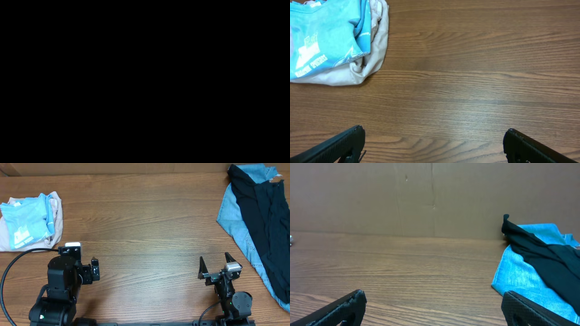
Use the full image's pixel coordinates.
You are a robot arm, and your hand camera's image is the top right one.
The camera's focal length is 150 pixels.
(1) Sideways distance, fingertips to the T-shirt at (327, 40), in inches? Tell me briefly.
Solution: Roughly 8.9 in to the left for the T-shirt at (327, 40).
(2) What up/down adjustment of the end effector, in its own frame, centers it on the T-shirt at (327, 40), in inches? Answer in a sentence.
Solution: Offset is 0.6 in up.
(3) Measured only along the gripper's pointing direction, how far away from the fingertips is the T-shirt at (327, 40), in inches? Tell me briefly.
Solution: 9.5 in in the pointing direction.
